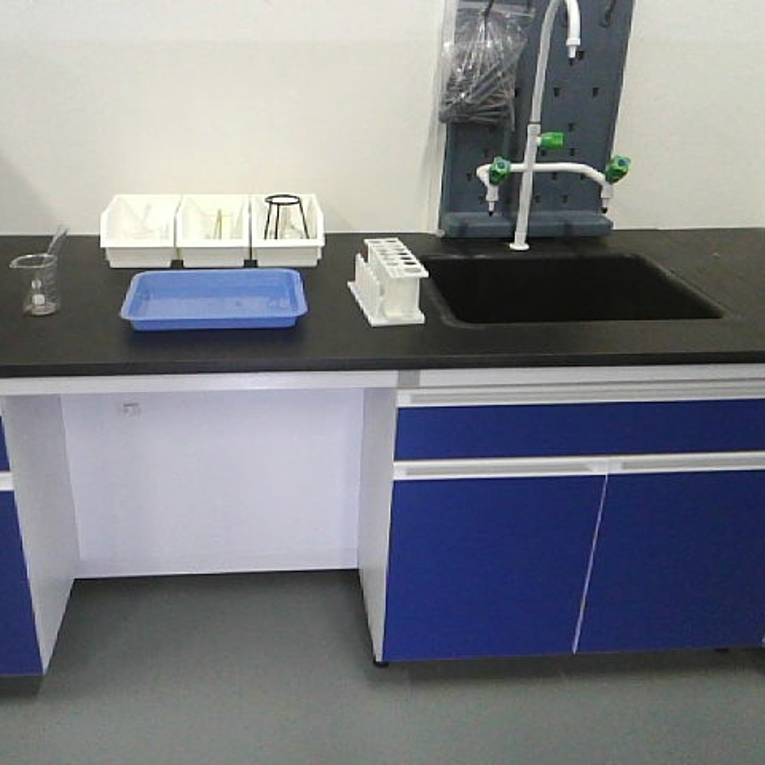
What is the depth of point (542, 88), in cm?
179.9
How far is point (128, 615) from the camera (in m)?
1.853
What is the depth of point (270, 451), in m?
1.773
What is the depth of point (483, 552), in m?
1.498
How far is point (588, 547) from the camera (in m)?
1.513
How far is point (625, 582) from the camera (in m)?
1.548
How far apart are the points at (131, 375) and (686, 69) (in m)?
1.450
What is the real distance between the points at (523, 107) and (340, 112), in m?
0.417
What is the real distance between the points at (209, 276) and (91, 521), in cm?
66.1
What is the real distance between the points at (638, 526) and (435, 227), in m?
0.839
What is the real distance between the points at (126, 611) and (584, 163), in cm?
153.0
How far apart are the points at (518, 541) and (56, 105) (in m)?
1.401
